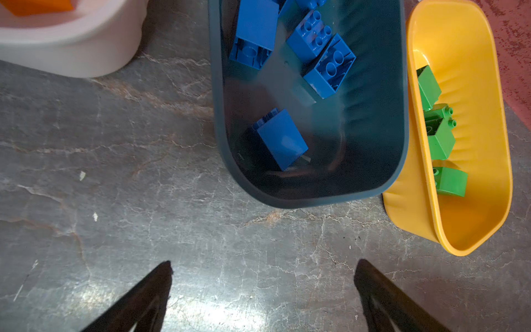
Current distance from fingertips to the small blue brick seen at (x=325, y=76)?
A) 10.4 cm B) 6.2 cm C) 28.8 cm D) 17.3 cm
D) 17.3 cm
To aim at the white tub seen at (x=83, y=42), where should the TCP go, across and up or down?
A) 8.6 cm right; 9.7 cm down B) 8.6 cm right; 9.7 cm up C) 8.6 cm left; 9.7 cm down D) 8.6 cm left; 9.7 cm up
D) 8.6 cm left; 9.7 cm up
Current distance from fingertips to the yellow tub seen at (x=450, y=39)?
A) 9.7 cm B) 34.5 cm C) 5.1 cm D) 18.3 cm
B) 34.5 cm
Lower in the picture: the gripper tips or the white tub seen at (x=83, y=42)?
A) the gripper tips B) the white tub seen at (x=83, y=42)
A) the gripper tips
